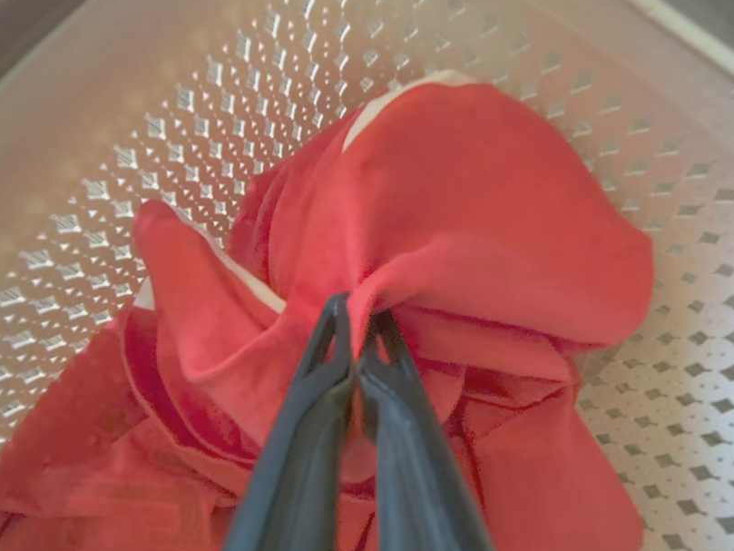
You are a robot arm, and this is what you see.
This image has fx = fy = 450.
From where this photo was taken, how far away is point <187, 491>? 16.7cm.
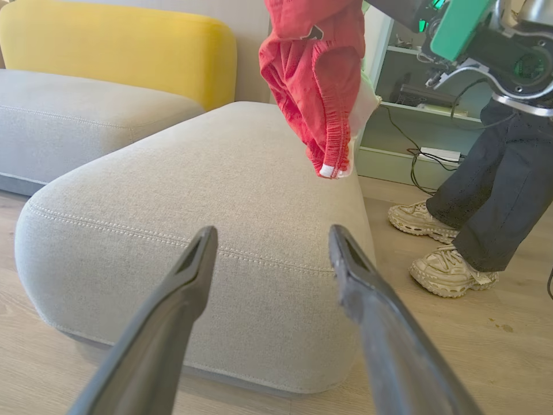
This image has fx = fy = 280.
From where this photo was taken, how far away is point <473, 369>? 64.2cm.
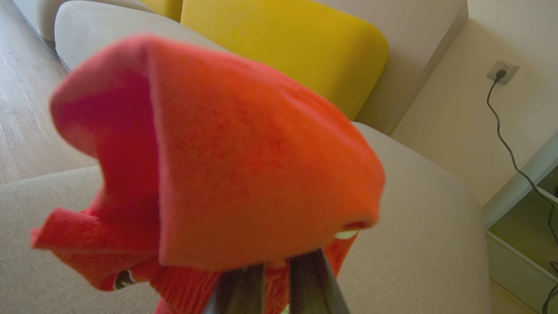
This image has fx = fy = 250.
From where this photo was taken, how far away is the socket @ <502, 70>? 95.7cm.
